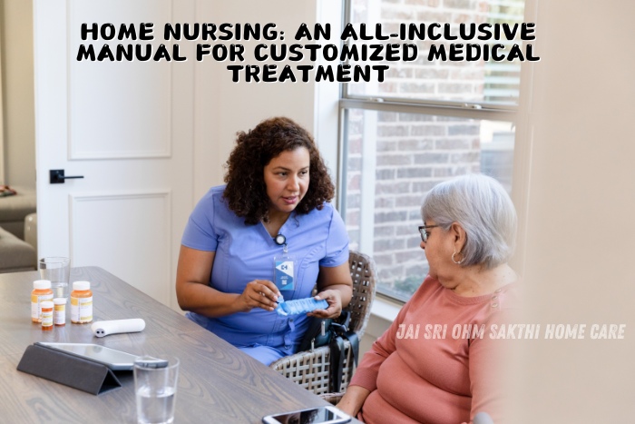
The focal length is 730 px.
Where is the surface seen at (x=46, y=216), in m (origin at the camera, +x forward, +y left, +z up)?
(3.68, 1.36, -0.02)

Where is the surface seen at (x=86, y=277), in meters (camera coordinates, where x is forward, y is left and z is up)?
(2.48, 0.78, -0.22)

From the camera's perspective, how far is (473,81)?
2.84 metres

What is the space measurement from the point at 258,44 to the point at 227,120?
18.5 inches

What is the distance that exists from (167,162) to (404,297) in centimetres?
159

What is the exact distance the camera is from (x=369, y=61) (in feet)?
10.8

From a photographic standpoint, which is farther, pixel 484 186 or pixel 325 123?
pixel 325 123

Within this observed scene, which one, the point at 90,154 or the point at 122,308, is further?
the point at 90,154

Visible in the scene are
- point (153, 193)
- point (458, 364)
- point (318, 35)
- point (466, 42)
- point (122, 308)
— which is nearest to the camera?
point (458, 364)

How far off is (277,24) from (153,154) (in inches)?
39.0

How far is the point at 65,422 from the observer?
4.50ft

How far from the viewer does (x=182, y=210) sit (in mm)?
4059

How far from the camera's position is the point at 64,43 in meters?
3.62

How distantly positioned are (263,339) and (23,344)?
31.7 inches

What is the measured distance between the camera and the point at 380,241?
326cm

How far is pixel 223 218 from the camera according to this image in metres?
2.39

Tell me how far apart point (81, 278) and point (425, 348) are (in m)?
1.27

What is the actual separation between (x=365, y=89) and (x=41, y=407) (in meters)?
2.27

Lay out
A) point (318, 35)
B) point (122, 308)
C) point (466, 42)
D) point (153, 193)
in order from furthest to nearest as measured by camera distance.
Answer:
point (153, 193), point (318, 35), point (466, 42), point (122, 308)

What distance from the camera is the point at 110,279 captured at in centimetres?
248

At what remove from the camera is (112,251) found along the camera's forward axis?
12.8ft

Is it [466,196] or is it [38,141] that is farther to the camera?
[38,141]

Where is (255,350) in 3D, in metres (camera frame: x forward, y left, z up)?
(2.31, 0.20, -0.44)
